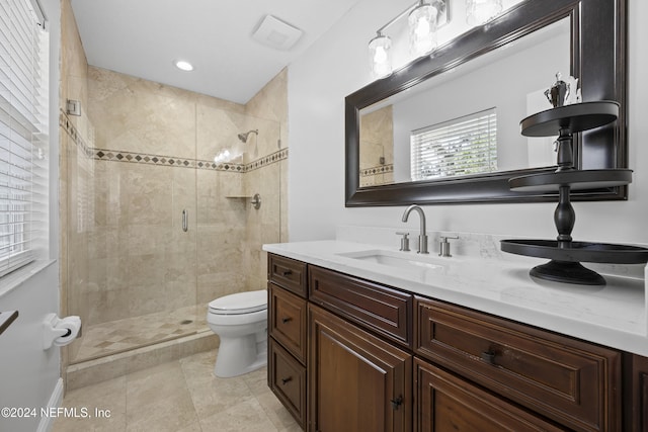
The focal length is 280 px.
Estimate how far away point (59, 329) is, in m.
1.44
